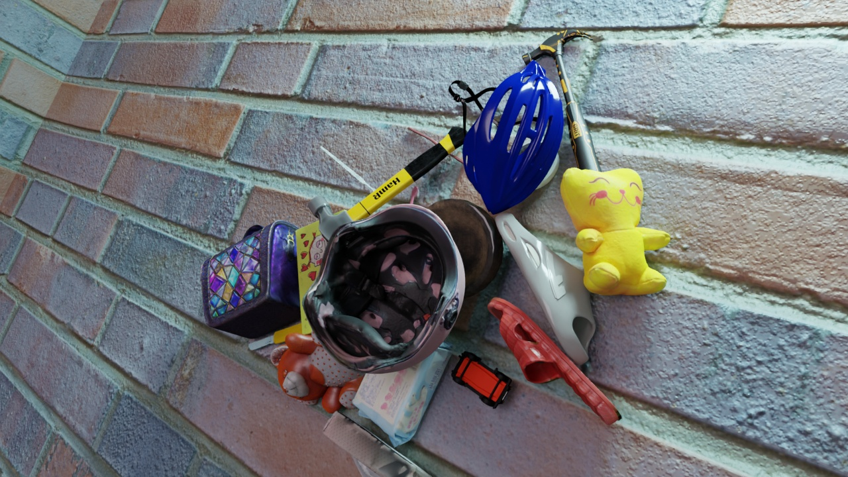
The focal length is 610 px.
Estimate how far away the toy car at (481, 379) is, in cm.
91.9
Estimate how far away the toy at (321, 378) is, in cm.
107.0
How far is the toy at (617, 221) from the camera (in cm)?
86.4
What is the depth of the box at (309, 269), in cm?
113.5
